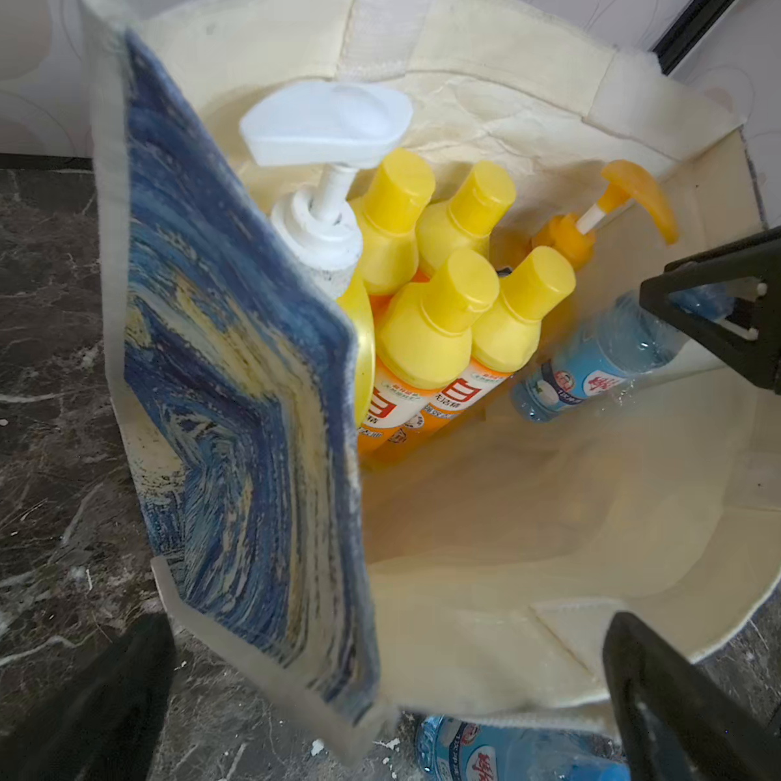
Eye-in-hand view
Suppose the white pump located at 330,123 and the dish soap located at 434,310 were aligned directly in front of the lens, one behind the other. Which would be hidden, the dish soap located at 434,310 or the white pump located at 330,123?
the dish soap

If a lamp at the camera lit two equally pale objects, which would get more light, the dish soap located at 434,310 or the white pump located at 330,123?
the white pump

